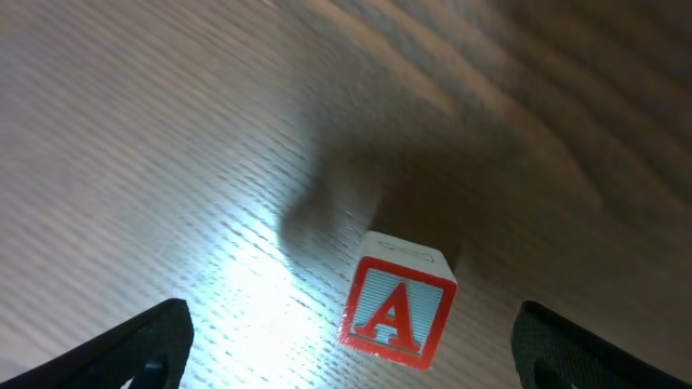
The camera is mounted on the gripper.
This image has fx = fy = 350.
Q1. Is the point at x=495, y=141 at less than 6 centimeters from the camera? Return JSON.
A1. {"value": false}

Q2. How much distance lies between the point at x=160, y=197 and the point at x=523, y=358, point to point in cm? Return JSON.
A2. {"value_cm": 13.2}

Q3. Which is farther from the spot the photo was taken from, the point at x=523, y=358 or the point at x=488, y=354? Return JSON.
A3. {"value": "point at x=488, y=354"}

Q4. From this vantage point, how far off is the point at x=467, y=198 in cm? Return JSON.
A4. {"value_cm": 12.4}

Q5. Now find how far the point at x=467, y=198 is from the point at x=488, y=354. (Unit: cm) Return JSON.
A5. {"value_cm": 6.1}

